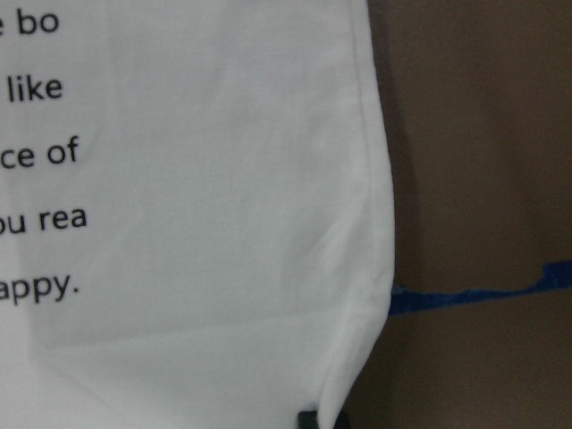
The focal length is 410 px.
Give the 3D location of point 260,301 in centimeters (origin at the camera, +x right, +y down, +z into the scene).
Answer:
(-1.0, 3.2, 14.8)

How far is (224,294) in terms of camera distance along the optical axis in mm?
147

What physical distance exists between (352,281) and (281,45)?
8.9 centimetres

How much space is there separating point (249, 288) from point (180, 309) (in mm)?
26

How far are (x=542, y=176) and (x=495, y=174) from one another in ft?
0.060

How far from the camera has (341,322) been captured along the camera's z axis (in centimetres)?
14.6

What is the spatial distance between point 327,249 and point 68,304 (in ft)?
0.306

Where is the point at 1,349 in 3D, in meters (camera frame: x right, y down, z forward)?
(-0.100, 0.048, 0.144)

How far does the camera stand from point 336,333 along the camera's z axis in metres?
0.146

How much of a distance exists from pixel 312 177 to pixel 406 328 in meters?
0.067

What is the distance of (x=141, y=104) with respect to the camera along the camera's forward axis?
0.483 ft

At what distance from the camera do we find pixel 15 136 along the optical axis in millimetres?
143

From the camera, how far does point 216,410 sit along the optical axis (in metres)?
0.146

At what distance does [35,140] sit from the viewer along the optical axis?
0.472ft

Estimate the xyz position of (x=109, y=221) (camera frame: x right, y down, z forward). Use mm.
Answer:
(-63, 3, 146)

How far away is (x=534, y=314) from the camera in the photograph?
158 millimetres

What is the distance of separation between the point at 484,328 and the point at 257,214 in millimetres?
97

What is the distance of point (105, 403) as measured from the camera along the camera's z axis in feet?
0.479
